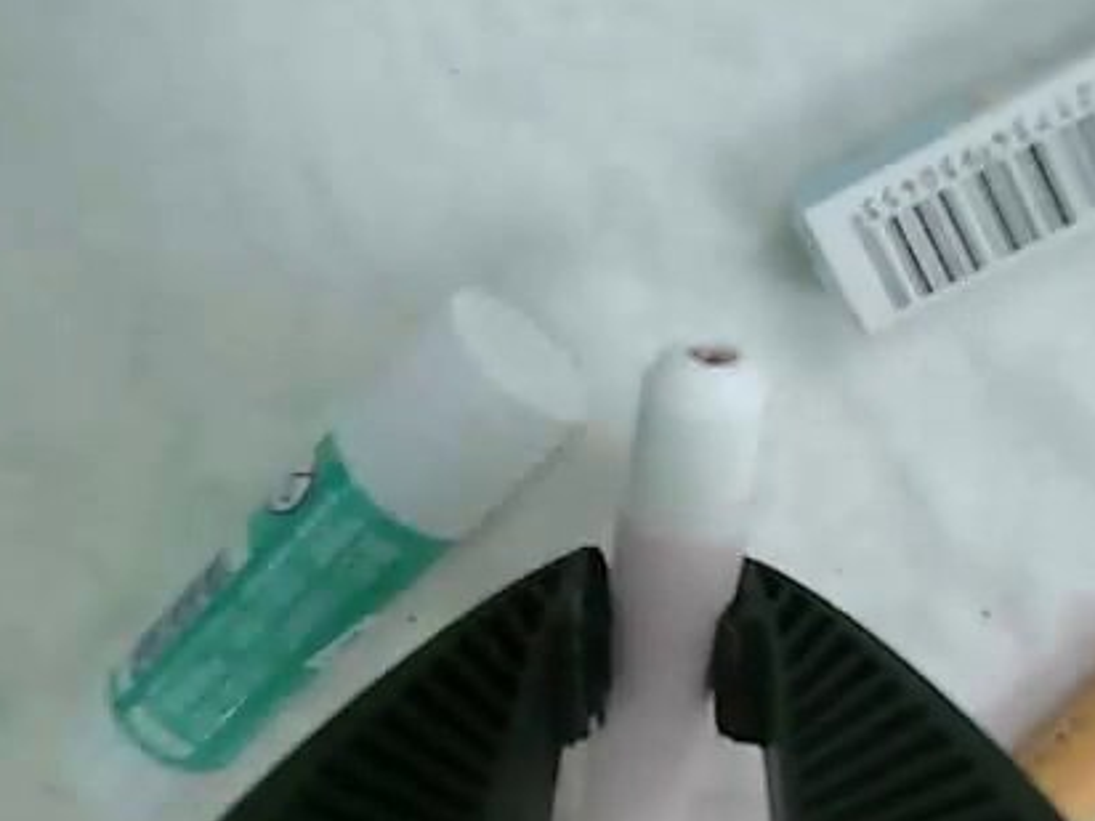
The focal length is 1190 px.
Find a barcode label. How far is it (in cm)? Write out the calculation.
Pixel: (934, 232)
Edge pixels: (991, 149), (1035, 239)
Size in the image = sqrt((1035 - 991)**2 + (239 - 149)**2) = 100 px
Real size ~ 1.1 cm
Distance from the camera = focal length * real size / size in the image = 1190 * 1.1 / 100 = 13.1 cm
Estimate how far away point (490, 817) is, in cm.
9.6
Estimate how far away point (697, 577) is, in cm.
13.1
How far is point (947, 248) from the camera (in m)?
0.13
